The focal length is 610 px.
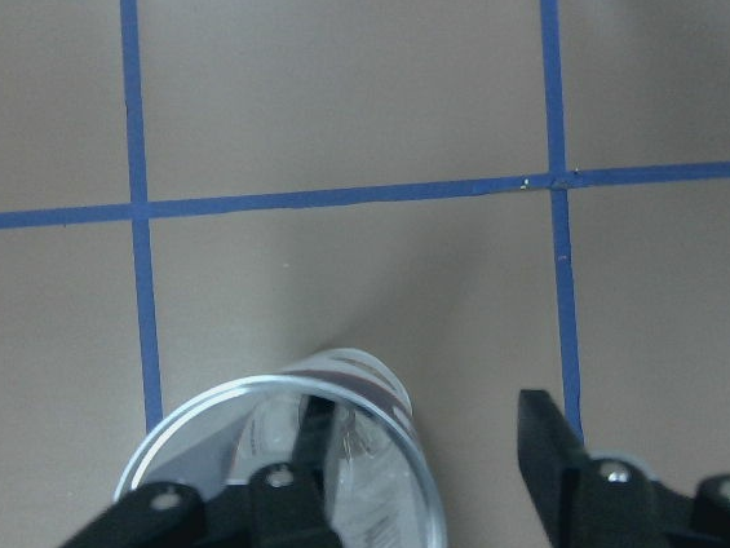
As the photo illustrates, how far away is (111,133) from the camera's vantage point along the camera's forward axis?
35.3 cm

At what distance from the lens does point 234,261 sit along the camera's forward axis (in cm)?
34.8

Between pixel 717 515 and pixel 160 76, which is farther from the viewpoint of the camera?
pixel 160 76

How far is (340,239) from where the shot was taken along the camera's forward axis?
13.64 inches

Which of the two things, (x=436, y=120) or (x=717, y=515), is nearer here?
(x=717, y=515)

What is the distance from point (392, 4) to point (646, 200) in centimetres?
18.5

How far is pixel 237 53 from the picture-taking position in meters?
0.35

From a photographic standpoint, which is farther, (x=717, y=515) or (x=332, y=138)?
(x=332, y=138)

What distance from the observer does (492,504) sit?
33.7 centimetres

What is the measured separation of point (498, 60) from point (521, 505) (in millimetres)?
255

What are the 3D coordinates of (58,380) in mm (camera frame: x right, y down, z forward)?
(-174, 61, 348)

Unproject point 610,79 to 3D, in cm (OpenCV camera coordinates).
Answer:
(14.1, -11.2, 34.5)

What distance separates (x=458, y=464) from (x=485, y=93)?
212 millimetres

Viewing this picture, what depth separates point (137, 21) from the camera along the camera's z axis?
35.5 cm

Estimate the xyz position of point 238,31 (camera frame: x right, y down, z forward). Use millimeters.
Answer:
(-73, -140, 353)

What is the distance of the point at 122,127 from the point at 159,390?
152 mm

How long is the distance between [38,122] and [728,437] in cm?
43.5

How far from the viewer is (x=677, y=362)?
13.30 inches

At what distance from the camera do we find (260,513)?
10.1 cm

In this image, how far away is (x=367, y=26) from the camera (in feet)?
1.15

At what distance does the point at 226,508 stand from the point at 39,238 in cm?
30.1
